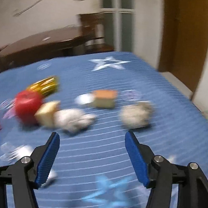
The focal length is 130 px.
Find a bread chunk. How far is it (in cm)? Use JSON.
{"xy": [47, 111], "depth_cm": 21.6}
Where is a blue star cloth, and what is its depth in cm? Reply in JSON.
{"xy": [102, 174], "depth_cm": 16.5}
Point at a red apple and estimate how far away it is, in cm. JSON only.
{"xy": [28, 104], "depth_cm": 22.1}
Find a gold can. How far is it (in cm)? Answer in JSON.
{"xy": [44, 86], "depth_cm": 32.2}
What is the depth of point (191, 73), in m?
1.409
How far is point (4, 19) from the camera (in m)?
1.350
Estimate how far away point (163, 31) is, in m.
1.476
